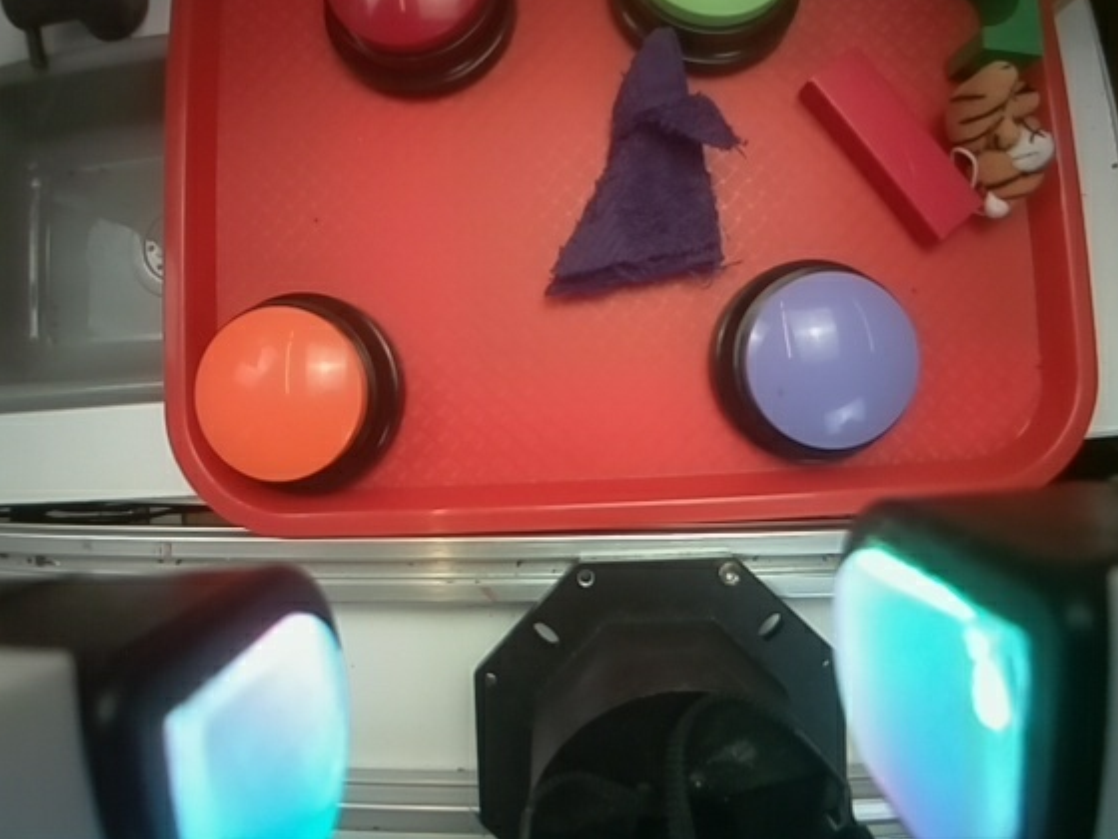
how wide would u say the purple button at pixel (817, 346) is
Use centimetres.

8.1 cm.

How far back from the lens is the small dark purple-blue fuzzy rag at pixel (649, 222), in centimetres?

28.1 cm.

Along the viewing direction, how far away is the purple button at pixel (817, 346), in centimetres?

26.0 cm.

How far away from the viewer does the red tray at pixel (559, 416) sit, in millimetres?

292 mm.

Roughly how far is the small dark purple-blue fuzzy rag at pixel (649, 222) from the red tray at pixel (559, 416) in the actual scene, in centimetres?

9.3 cm.

